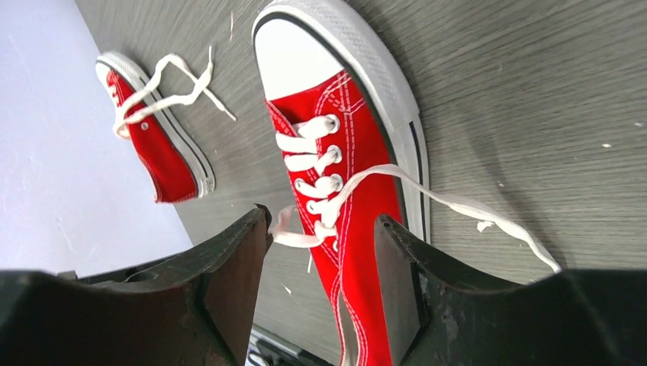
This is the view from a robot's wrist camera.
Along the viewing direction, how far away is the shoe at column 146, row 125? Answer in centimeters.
approximately 40.4 cm

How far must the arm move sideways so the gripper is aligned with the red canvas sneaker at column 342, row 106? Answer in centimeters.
right 1.2 cm

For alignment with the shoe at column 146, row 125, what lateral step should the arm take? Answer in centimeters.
left 21.8 cm

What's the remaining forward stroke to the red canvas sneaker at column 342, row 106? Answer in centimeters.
approximately 5.3 cm

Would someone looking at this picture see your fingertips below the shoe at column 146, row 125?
yes

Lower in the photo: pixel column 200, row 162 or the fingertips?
the fingertips

